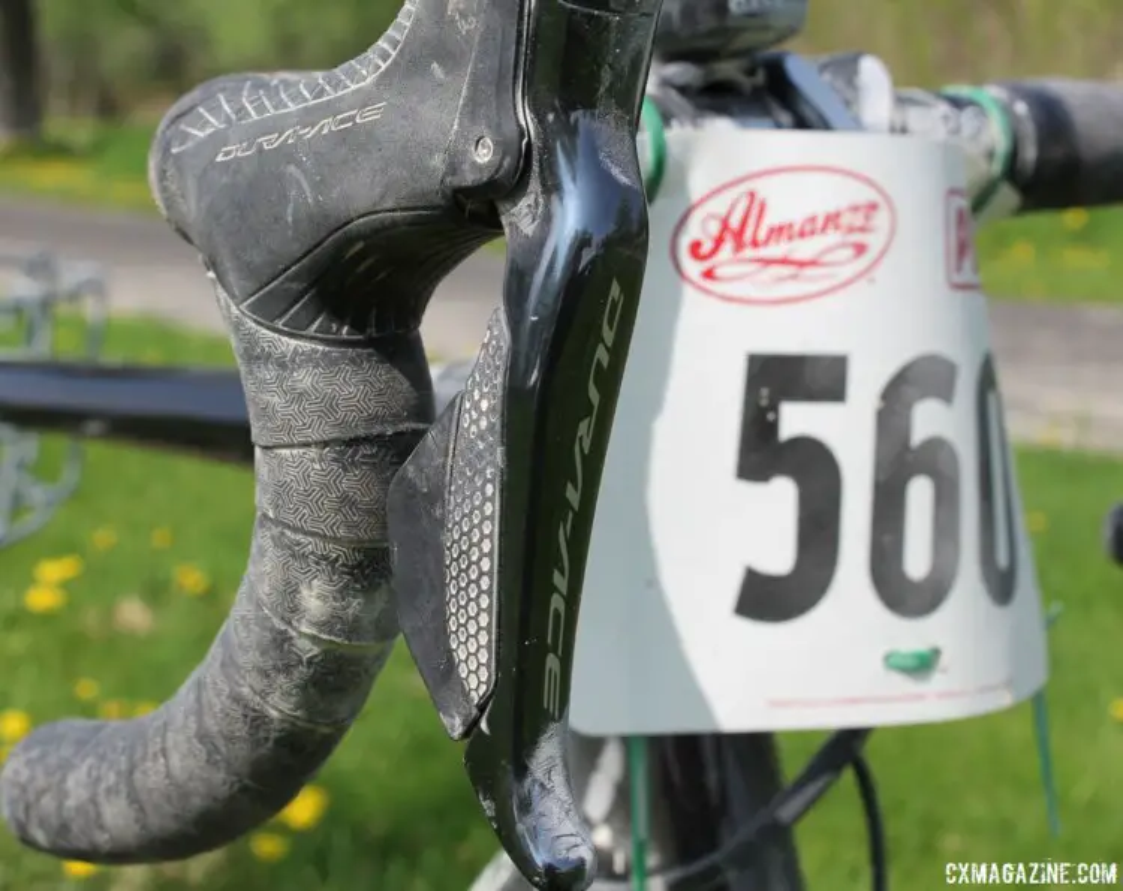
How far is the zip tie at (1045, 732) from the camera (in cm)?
97.7
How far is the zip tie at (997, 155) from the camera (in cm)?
95.5
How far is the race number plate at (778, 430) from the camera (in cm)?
88.8
